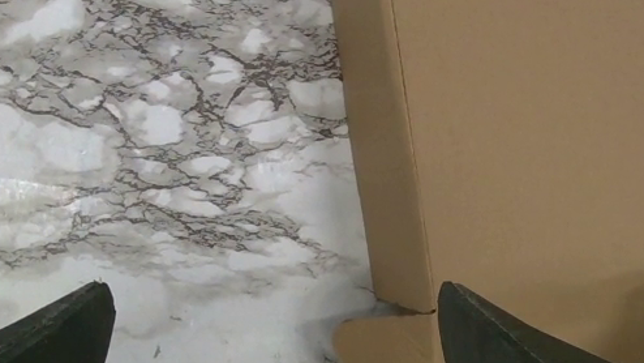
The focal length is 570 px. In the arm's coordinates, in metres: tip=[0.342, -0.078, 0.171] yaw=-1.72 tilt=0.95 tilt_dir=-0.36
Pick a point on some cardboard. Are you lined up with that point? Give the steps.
Cardboard: at (562, 50)
Where the gripper would land if it went straight down: (201, 272)
Error right in the picture ~ 0.174 m
Error up in the picture ~ 0.114 m
Picture right, in the arm's axes = (cos(yaw), sin(yaw)) = (cos(-1.72), sin(-1.72)) = (-0.149, -0.989)
Picture up, in the arm's axes = (-sin(yaw), cos(yaw)) = (0.989, -0.149)
Move = error right * picture right + error up * picture up = 0.174 * (-0.149, -0.989) + 0.114 * (0.989, -0.149) = (0.087, -0.189) m
Goal = tip + move = (0.342, -0.078) + (0.087, -0.189) = (0.429, -0.267) m
Distance to move = sqrt(0.087**2 + (-0.189)**2) = 0.208 m
Lined up (within 0.02 m)? 0.208 >= 0.02, so no
